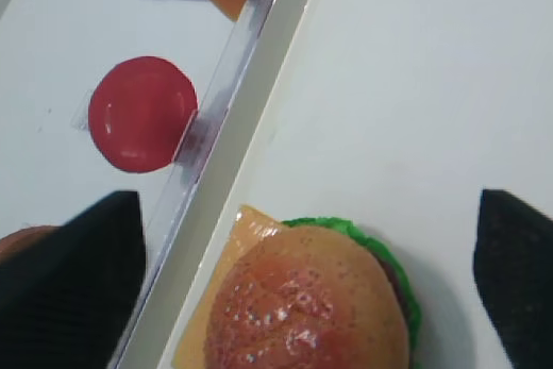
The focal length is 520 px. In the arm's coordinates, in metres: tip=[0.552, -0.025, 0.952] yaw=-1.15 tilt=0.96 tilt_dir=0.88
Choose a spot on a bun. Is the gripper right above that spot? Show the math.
Bun: pixel (305, 314)
Going straight down, the gripper lands at: (492, 297)
Error right in the image: about -0.048 m
Error up in the image: about -0.012 m
Image right, in the arm's axes = (cos(yaw), sin(yaw)) = (cos(-1.15), sin(-1.15)) = (0.408, -0.913)
Image up, in the arm's axes = (-sin(yaw), cos(yaw)) = (0.913, 0.408)
Move = error right * image right + error up * image up = -0.048 * (0.408, -0.913) + (-0.012) * (0.913, 0.408) = (-0.031, 0.039) m
Goal = tip + move = (0.552, -0.025) + (-0.031, 0.039) = (0.521, 0.014) m
Length of the move = sqrt((-0.031)^2 + 0.039^2) = 0.050 m
Lined up (within 0.02 m)? 0.050 >= 0.02, so no
